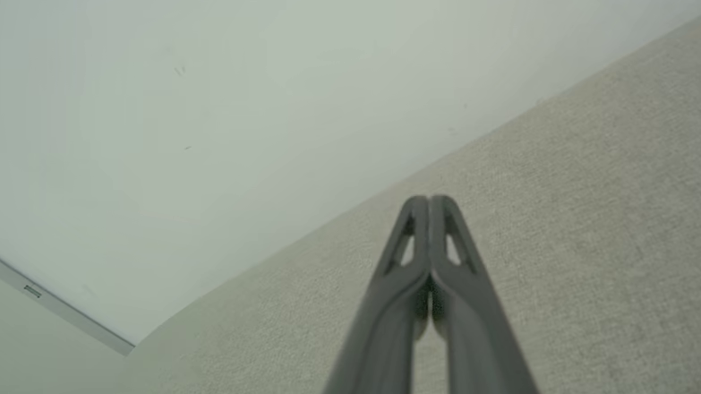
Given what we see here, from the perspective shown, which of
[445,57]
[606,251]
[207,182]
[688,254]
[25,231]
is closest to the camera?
[688,254]

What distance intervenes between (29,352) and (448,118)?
104.6 cm

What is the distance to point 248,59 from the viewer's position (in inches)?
25.92

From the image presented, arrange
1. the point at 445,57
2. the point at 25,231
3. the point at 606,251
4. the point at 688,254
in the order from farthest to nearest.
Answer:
the point at 25,231 → the point at 445,57 → the point at 606,251 → the point at 688,254

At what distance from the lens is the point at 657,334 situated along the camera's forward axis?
16.9cm

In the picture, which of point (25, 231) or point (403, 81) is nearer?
point (403, 81)

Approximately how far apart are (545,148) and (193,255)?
2.558ft

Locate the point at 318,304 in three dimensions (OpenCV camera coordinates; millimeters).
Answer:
(-27, 93, 394)

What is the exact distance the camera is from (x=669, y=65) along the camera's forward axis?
29.4 cm

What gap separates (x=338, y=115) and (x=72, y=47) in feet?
1.345

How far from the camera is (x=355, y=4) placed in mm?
575

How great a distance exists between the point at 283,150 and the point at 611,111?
20.86 inches

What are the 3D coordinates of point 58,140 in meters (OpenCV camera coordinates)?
(-0.495, -0.098, 0.833)

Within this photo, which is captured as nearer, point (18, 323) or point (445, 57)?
point (445, 57)

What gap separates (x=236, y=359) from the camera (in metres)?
0.427

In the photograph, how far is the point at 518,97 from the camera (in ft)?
1.943

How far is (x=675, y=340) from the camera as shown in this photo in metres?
0.162

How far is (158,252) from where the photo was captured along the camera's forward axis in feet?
3.145

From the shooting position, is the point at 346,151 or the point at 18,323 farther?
the point at 18,323

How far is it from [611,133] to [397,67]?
375 millimetres

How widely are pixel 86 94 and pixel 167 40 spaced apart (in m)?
0.191

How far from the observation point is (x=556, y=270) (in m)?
0.231

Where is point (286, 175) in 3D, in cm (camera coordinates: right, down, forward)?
(-10.5, -3.7, 76.5)
